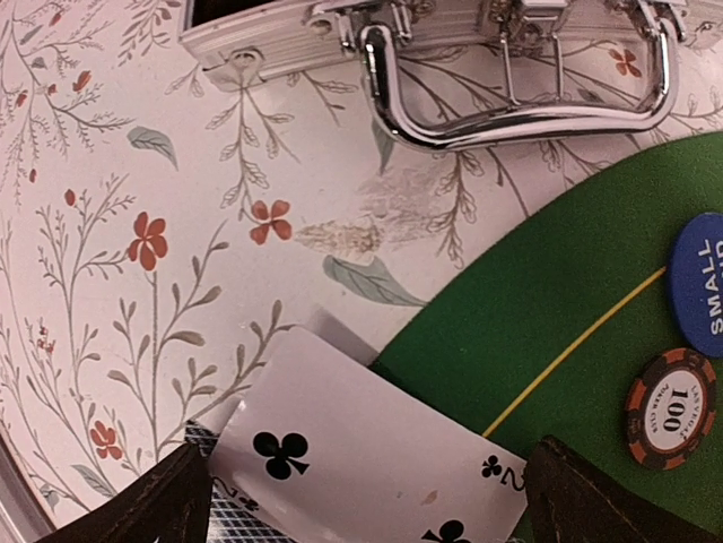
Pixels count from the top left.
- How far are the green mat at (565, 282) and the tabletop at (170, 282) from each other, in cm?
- 12.1 cm
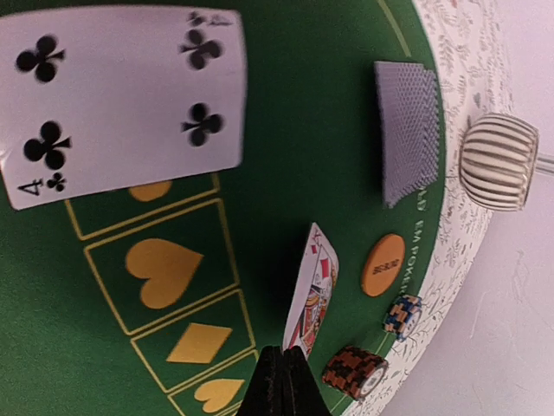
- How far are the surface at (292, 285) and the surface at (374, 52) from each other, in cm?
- 13.5 cm
